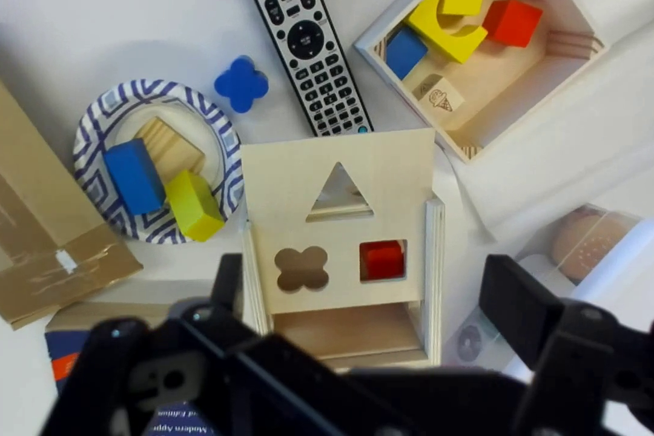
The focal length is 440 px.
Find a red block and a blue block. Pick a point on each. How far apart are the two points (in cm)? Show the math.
Red block: pixel (384, 260), depth ≈ 32.2 cm
Blue block: pixel (242, 85), depth ≈ 35.3 cm
Gap across the image ≈ 17.2 cm
Depth gap = 35.3 - 32.2 = 3.1 cm
Total distance = sqrt(gap across the image^2 + depth gap^2) = sqrt(17.2^2 + 3.1^2) = 17.5 cm
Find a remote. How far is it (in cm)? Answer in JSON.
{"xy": [319, 66], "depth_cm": 36.6}
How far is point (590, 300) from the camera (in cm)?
36.0
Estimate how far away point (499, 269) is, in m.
0.150
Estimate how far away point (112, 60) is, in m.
0.381
